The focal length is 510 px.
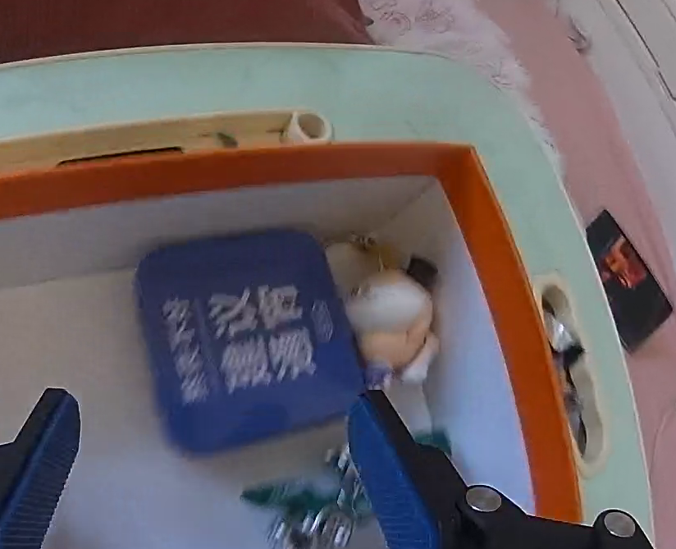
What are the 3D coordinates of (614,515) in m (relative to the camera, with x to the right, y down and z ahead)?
(0.055, 0.044, 0.078)

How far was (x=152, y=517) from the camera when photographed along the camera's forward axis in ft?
0.434

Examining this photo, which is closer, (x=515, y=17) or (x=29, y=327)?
(x=29, y=327)

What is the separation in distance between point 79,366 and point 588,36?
0.858 meters

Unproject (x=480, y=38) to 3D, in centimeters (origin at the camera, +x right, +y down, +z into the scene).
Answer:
(15.9, -23.7, 47.3)

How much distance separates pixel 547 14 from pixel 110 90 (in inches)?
29.52

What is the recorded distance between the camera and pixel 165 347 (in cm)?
13.7

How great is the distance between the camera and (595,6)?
66.8cm

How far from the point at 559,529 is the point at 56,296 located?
5.80 inches

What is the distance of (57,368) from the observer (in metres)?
0.132

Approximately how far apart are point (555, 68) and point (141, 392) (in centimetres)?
68.0

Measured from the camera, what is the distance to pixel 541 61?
603mm

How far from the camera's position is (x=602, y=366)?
0.237 m

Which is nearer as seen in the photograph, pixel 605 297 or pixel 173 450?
pixel 173 450

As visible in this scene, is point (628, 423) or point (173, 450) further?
point (628, 423)

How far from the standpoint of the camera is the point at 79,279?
0.144 metres

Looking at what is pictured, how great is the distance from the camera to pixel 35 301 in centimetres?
13.6
